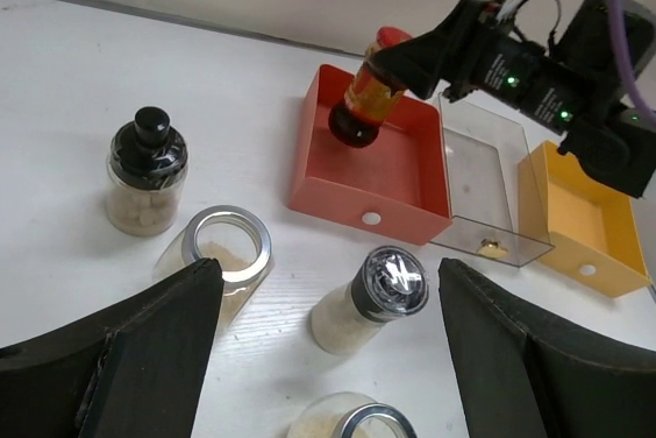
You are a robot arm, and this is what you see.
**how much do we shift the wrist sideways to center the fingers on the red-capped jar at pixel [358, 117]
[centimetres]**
Right: 2.0 centimetres.

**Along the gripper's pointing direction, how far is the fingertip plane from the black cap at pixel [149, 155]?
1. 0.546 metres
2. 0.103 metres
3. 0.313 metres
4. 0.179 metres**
4.

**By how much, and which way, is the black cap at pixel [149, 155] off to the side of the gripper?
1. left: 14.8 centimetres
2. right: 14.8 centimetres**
1.

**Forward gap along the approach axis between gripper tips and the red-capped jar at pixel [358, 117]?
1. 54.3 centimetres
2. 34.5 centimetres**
2.

